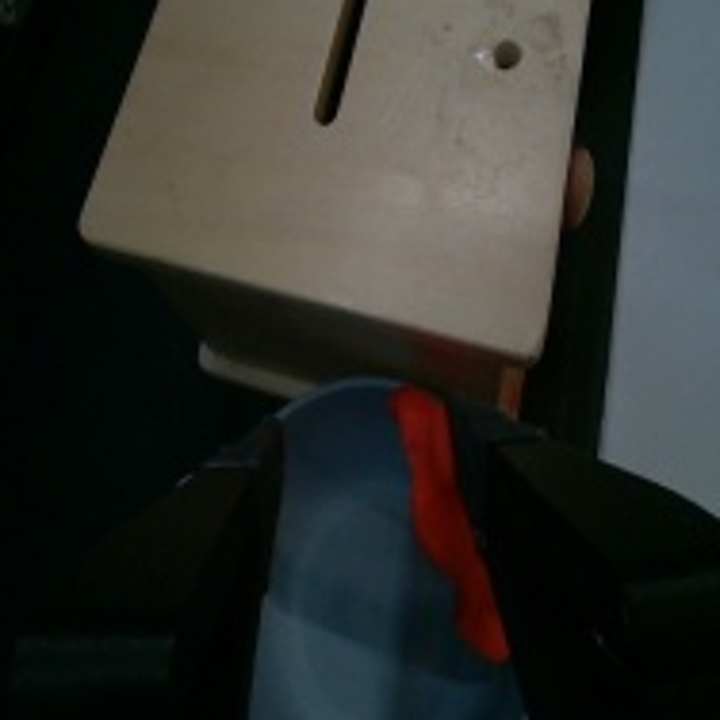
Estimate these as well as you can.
**Question:** Next, the distance between the bowl at (361, 630) and the point at (139, 584).
**Answer:** 0.187 meters

**Question:** Estimate how far the point at (392, 258) lies from the point at (354, 718) in the physical scene.
**Answer:** 0.146 meters

**Question:** In this image, is the bowl at (361, 630) over 0.3 meters away from the camera? Answer yes or no.
**Answer:** no

